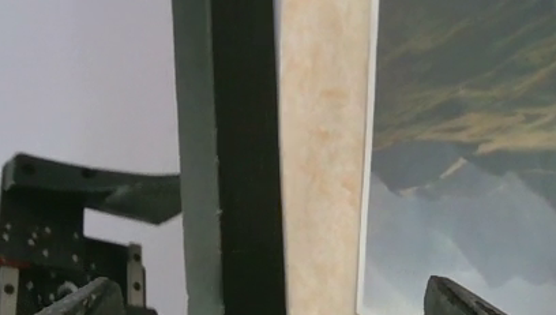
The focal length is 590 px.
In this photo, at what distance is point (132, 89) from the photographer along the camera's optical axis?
84.4 cm

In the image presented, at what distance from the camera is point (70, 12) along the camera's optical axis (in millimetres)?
801

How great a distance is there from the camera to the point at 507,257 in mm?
477

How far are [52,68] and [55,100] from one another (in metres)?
0.041

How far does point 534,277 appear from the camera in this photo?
45.2cm

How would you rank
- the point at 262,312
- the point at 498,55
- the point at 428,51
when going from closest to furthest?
the point at 262,312 → the point at 498,55 → the point at 428,51

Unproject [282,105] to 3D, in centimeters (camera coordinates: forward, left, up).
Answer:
(86.5, -0.8, 7.4)

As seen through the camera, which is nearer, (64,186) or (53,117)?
(64,186)

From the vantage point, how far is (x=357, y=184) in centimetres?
68.6

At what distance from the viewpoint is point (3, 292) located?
0.311 meters

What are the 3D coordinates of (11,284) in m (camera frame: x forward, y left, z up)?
(0.315, 0.144, -0.069)

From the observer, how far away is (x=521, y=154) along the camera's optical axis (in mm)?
464

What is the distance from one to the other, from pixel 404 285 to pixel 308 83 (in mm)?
308

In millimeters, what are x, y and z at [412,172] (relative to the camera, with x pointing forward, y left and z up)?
(591, -135, -16)

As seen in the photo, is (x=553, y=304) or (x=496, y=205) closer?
(x=553, y=304)

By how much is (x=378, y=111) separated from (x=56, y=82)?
438mm

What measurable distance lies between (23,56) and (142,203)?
522mm

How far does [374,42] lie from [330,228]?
0.238 m

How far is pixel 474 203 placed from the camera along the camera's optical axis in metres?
0.512

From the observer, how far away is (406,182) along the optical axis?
0.598 m

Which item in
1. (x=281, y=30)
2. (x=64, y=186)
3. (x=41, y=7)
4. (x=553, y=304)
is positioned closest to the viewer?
(x=64, y=186)

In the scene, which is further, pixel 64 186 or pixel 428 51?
pixel 428 51

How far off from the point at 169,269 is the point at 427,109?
49.8cm
